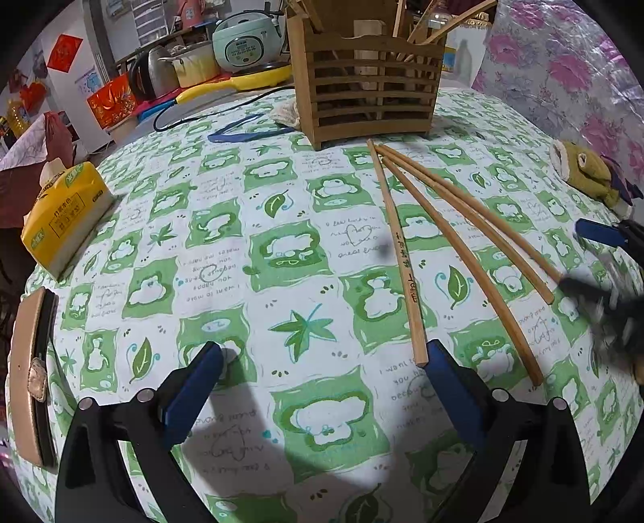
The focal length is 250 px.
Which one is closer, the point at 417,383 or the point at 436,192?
the point at 417,383

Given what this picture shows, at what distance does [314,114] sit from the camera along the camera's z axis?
0.191m

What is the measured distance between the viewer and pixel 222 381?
10.4 centimetres

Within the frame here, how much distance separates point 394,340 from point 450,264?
0.206 feet

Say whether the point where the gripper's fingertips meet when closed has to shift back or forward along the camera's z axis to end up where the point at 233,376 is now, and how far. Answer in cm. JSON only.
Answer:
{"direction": "back", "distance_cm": 2.5}

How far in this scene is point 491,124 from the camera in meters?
0.282

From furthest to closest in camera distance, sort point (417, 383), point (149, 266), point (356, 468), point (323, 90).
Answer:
point (323, 90)
point (149, 266)
point (417, 383)
point (356, 468)

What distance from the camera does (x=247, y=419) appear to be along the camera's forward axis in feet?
0.310

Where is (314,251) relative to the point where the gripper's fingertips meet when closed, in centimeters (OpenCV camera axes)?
(-0.5, -4.8, 1.6)

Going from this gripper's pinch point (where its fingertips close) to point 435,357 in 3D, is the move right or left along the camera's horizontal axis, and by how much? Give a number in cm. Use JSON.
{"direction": "right", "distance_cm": 4.9}

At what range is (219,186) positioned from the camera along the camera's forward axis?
0.621ft

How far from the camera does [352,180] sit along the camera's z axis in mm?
186

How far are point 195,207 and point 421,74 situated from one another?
250mm

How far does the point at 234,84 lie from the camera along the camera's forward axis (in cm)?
41.4

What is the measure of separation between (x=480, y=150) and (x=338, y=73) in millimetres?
186

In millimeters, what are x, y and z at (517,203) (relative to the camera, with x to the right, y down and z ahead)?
(181, -65, 172)

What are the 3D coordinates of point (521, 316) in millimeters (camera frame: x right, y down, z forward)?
(123, 26, 116)

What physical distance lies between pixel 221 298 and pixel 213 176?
131 millimetres

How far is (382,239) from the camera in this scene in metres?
0.151

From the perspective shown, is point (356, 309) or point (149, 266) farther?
point (149, 266)

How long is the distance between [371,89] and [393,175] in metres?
0.092

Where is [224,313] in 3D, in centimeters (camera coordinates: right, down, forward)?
(-5.3, 2.1, 12.5)

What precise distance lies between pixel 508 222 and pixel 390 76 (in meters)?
0.169

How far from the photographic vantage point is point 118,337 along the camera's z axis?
11.4cm

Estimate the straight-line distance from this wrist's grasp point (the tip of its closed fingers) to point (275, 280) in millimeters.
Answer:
41

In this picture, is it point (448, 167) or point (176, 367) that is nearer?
point (176, 367)

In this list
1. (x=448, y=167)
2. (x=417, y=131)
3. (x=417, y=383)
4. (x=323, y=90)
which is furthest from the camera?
(x=417, y=131)
